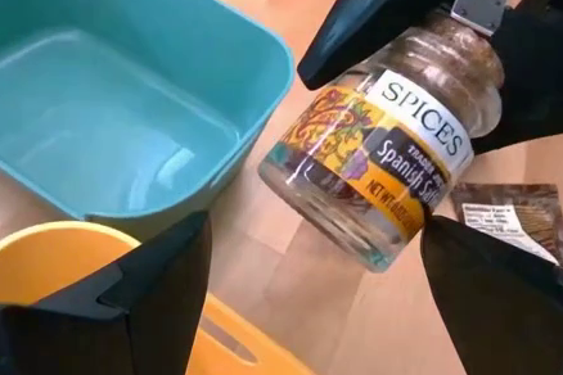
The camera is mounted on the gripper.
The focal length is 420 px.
### How long do you think the jar is (meters)?
0.059 metres.

### How wide must the gripper open to fit around the jar (meters)?
0.037 metres.

### Tell me how far into the scene the brown packet sits, measured from the camera. (in meters)
0.317 metres.

### distance from camera to the jar (meters)?
0.090 metres.

### Let me check the distance from the jar at 365,163 to the brown packet at 528,199. (in meters)
0.291 metres.

